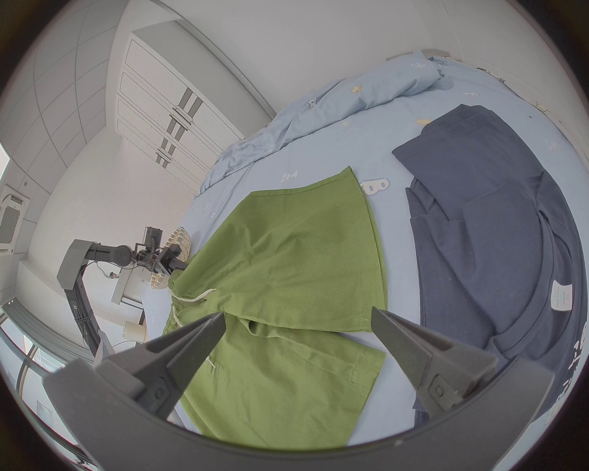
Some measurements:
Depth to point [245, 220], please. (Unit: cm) 30.4 centimetres
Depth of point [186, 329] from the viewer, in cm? 6.2 centimetres
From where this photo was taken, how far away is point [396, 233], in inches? 6.8 inches
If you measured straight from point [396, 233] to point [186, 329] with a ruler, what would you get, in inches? 8.4 inches
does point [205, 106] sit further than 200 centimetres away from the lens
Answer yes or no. no
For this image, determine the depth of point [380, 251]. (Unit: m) 0.169 metres
